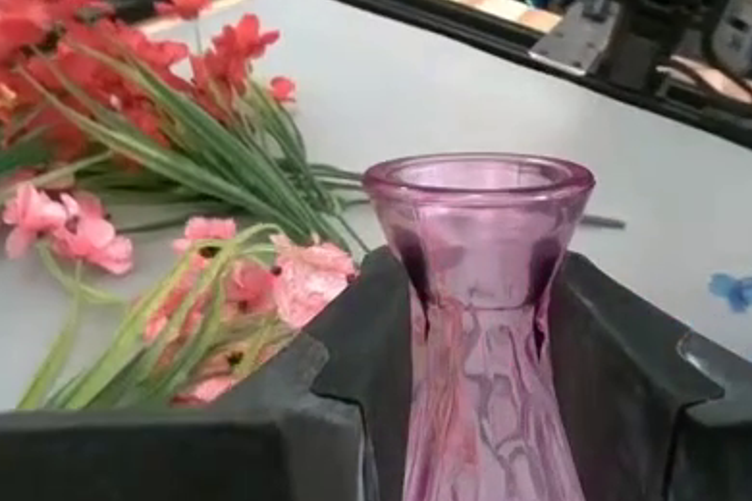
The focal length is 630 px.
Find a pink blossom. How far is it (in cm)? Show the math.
Location: (37, 216)
Edges: (8, 255), (45, 197)
Size in pixels = sqrt((45 - 8)**2 + (255 - 197)**2) = 69 px
True size ~ 2.9 cm
Depth = focal length * true size / size in pixels = 630 * 2.9 / 69 = 26.5 cm
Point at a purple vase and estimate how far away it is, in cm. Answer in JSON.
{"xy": [479, 210], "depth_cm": 9.7}
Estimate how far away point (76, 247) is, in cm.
27.0
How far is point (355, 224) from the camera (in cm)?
33.9
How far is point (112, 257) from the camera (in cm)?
27.5
